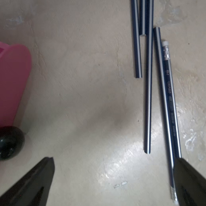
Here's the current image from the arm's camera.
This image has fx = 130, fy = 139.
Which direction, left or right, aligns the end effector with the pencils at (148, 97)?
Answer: right
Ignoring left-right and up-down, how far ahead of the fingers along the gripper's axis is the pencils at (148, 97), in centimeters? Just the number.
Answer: 6.6
